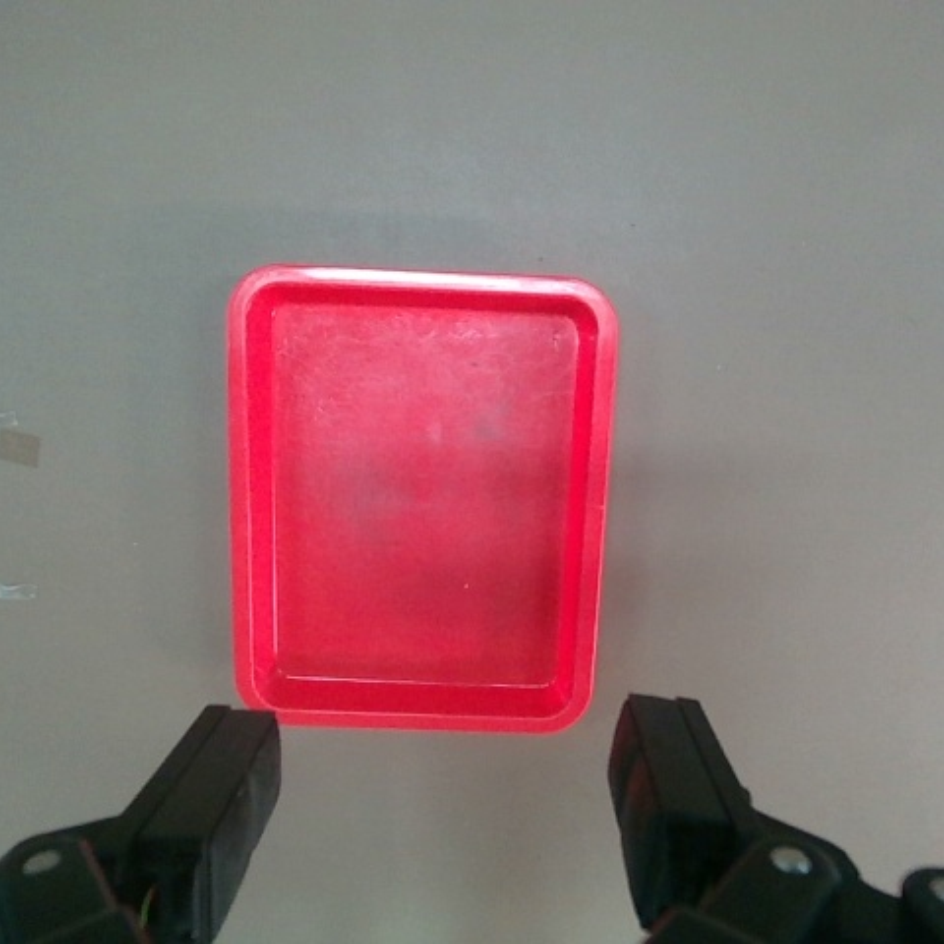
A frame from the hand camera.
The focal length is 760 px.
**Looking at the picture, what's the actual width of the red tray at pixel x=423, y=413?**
Approximately 0.263 meters.

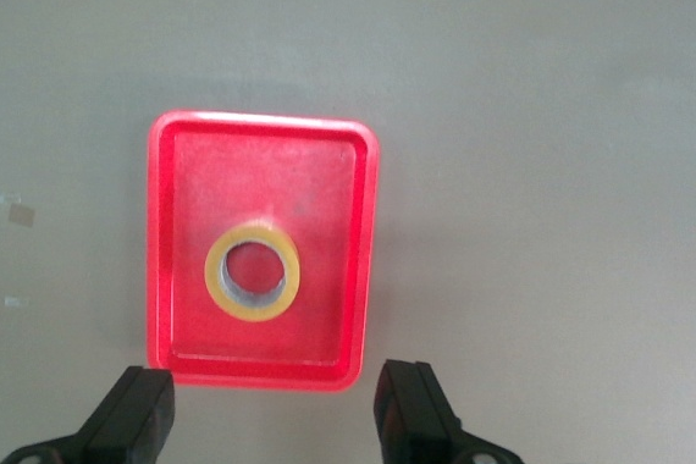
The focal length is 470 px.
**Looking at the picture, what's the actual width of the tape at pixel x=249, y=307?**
Approximately 0.108 meters.

